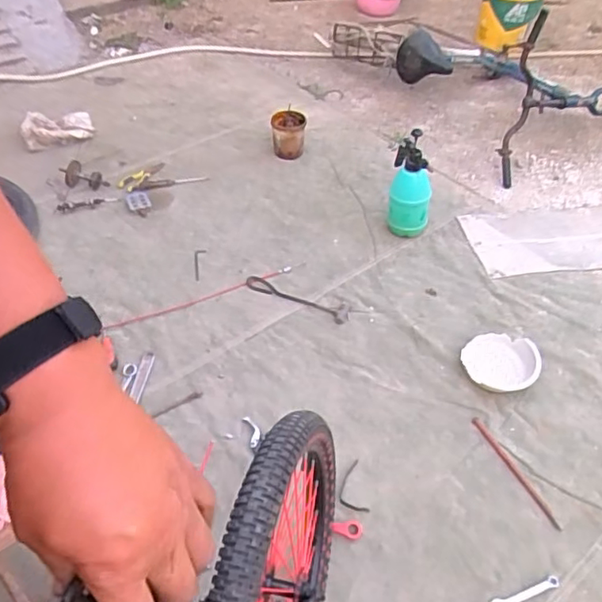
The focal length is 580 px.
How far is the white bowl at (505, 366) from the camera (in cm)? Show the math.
Endpoints: (460, 362), (542, 362)
True span ~ 19.6 cm
Apparent span = 542 - 460 = 82 px
Depth = focal length * true span / apparent span = 580 * 19.6 / 82 = 138.6 cm
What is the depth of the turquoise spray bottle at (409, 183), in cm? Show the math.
Endpoints: (419, 128), (403, 237)
True span ~ 31.7 cm
Apparent span = sqrt((419 - 403)**2 + (237 - 128)**2) = 110 px
Depth = focal length * true span / apparent span = 580 * 31.7 / 110 = 167.1 cm
